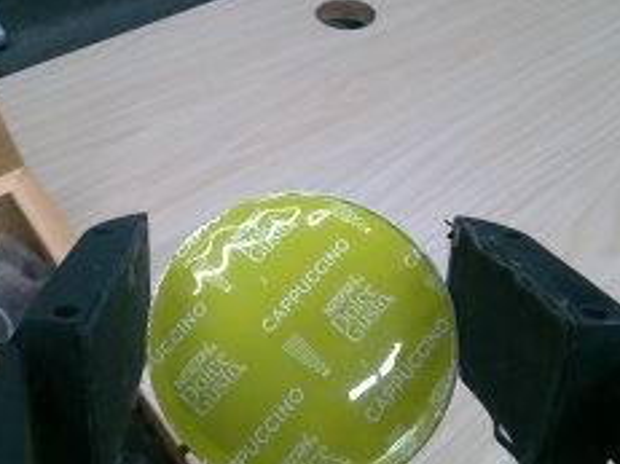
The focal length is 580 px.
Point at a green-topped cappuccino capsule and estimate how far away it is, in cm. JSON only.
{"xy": [301, 350], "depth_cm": 8.3}
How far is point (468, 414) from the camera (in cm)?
25.7
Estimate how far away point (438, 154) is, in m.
0.37
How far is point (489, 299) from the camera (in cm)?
8.7
